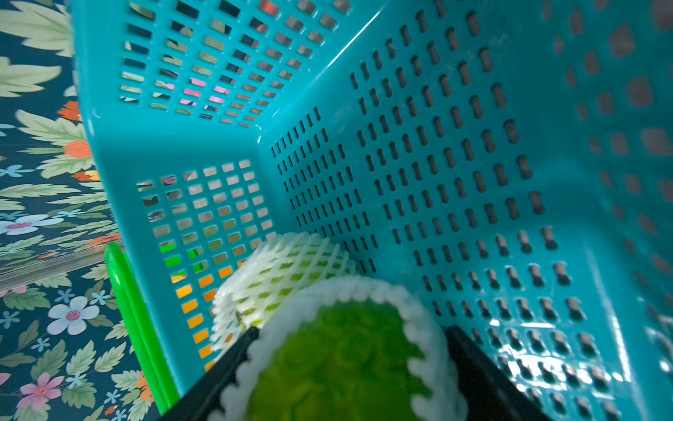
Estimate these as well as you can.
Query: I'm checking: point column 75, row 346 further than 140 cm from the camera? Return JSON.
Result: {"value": false}
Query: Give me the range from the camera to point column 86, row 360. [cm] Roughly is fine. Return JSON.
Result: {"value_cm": 63}
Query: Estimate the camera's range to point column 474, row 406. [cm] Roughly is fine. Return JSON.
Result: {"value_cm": 8}
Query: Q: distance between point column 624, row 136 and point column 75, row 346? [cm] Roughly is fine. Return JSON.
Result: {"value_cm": 104}
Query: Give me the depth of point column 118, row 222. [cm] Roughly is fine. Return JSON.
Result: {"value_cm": 15}
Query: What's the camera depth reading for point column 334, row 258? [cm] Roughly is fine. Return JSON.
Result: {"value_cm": 16}
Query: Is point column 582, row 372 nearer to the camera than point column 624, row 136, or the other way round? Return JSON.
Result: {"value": "point column 624, row 136"}
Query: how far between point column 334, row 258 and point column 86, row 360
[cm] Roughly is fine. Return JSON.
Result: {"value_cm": 90}
